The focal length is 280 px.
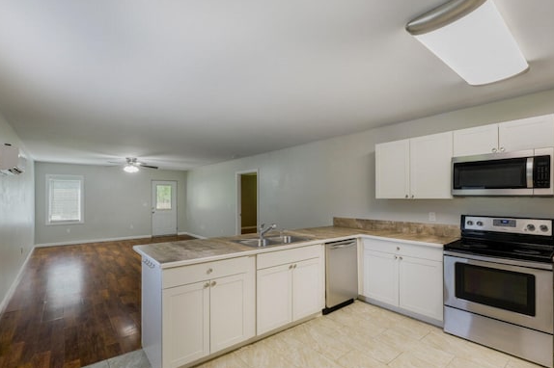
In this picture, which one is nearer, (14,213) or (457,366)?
(457,366)

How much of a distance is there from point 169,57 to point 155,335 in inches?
81.6

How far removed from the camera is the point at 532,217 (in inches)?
107

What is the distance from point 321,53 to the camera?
76.7 inches

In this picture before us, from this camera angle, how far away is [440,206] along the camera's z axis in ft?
11.0

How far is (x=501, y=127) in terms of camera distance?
2.66 meters

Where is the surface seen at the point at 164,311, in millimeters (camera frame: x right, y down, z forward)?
(-815, 925, 1999)

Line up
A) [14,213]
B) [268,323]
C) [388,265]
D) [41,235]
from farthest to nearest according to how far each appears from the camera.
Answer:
[41,235], [14,213], [388,265], [268,323]

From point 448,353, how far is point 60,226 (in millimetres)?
9242

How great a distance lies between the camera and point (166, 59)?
199cm

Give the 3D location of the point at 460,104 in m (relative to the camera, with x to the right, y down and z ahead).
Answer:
(1.98, -0.86, 3.05)

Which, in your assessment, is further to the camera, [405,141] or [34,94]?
[405,141]

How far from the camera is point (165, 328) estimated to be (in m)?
2.01

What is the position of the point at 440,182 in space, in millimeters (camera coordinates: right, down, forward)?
(1775, -16, 3061)

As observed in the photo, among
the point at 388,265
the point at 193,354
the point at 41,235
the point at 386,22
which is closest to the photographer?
the point at 386,22

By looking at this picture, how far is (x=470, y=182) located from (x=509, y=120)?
2.44 feet

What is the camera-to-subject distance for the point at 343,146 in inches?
176

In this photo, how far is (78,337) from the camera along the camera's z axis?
267 cm

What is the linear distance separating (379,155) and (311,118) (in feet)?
3.33

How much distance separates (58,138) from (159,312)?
13.5ft

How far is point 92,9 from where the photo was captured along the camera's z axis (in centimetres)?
145

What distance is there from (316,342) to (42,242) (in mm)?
8364

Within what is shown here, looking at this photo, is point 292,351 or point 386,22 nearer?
point 386,22
